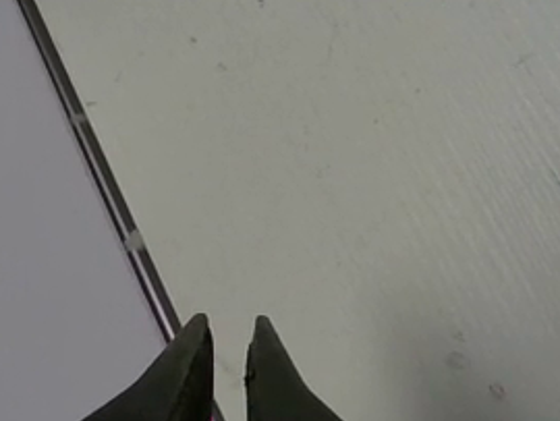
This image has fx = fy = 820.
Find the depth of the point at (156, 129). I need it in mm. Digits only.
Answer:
328
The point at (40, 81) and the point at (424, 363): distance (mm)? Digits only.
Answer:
222
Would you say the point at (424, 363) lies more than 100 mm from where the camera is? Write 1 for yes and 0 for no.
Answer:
1
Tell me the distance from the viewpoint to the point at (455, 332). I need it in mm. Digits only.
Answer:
250
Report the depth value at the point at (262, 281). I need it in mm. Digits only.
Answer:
296
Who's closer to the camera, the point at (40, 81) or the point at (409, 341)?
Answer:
point at (409, 341)
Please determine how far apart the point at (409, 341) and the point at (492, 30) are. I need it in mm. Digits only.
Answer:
99
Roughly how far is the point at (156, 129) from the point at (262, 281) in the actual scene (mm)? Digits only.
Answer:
79
